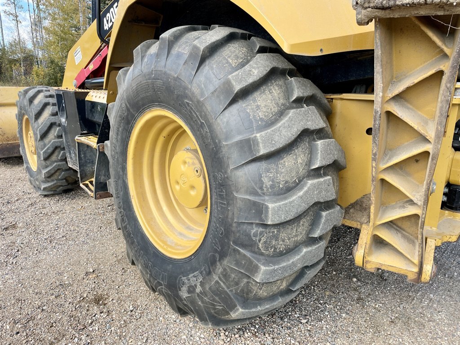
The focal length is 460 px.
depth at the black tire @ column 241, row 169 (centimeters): 209.1
